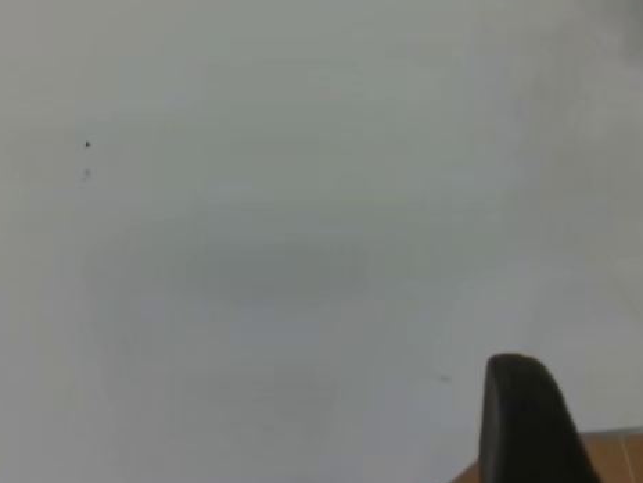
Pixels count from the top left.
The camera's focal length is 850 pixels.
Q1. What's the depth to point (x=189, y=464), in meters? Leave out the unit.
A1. 0.457

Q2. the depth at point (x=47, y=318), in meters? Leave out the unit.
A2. 0.490

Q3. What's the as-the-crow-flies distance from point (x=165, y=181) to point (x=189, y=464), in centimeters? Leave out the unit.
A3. 17.3

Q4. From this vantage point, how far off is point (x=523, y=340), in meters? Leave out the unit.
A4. 0.486

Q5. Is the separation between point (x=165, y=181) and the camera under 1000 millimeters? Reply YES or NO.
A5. YES

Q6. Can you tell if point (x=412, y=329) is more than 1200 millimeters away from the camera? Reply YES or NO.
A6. NO

